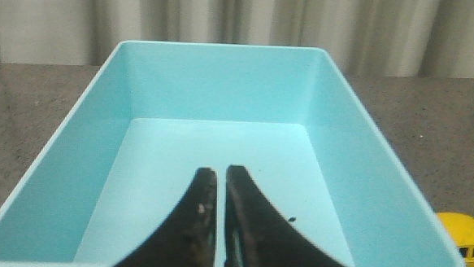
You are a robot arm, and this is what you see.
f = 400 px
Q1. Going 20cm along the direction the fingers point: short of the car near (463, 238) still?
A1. no

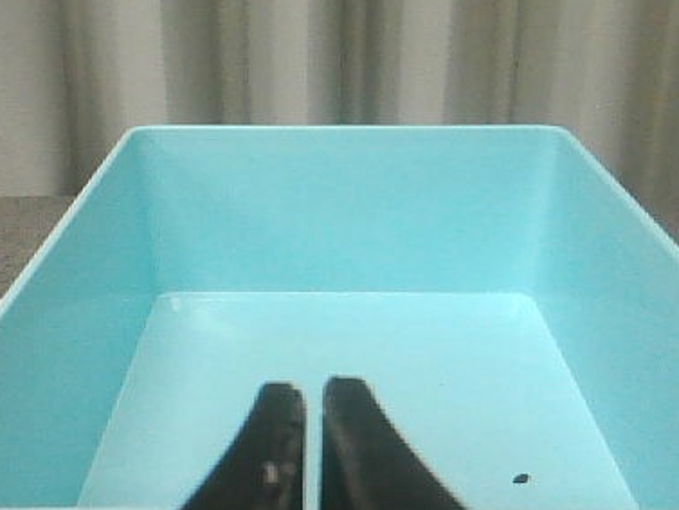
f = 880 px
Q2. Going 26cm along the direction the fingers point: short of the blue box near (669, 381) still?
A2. no

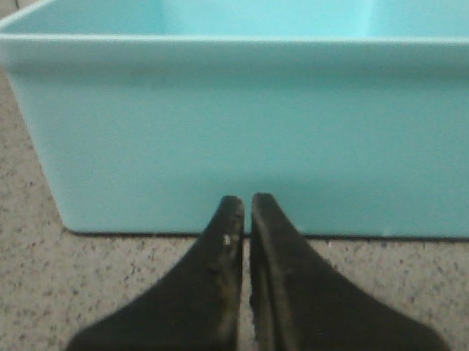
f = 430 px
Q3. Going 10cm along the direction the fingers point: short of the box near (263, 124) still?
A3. no

